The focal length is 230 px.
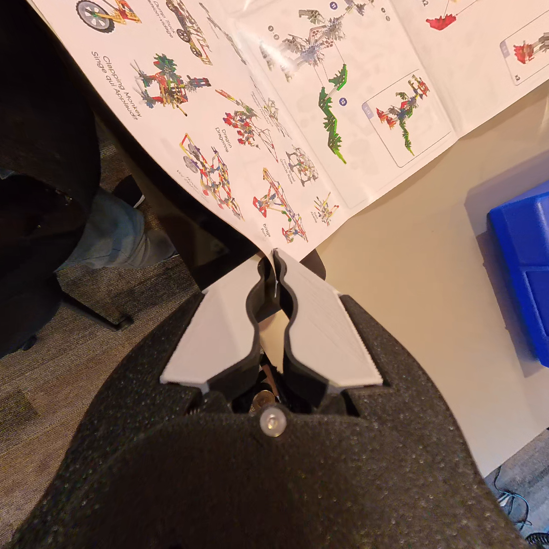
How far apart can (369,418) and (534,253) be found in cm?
26.0

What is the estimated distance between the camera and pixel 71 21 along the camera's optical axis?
0.096 meters

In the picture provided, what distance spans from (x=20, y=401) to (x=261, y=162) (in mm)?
1557

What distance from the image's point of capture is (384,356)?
0.071 meters

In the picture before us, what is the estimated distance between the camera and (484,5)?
0.221 m

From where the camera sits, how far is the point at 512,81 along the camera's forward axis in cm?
23.1

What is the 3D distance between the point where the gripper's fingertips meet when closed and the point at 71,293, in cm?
128.6

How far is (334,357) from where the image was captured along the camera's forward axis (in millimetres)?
70

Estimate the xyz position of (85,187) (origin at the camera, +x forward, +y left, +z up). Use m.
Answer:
(0.201, 0.165, 0.076)

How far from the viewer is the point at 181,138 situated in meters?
0.119

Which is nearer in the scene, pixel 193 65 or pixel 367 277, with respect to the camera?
pixel 193 65

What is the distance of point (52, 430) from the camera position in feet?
3.455

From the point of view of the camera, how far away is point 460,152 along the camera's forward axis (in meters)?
0.231

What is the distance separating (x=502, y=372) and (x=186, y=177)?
362mm

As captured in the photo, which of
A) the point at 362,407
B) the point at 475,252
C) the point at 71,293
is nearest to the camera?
the point at 362,407

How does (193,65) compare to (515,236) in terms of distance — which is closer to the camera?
(193,65)

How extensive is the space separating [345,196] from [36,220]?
268mm

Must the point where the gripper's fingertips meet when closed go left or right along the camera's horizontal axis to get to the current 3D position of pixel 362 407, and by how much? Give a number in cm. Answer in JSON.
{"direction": "right", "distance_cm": 2.2}

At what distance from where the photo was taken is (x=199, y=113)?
5.10 inches

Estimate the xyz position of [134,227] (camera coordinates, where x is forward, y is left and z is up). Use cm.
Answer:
(49.4, 30.0, 10.2)

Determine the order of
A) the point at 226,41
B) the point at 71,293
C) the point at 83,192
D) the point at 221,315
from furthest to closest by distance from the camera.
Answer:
1. the point at 71,293
2. the point at 83,192
3. the point at 226,41
4. the point at 221,315

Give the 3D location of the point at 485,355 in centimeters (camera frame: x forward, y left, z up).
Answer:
(24.9, -22.8, -8.7)

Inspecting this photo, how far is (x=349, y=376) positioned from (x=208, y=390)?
39 mm

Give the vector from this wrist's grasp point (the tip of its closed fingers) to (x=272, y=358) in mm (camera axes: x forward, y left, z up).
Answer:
(57, 2, -92)

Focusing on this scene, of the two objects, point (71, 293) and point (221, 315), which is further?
point (71, 293)

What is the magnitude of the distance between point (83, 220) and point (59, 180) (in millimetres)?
45

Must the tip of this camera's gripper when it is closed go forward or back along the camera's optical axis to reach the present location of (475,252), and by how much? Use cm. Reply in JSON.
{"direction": "forward", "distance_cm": 8.7}
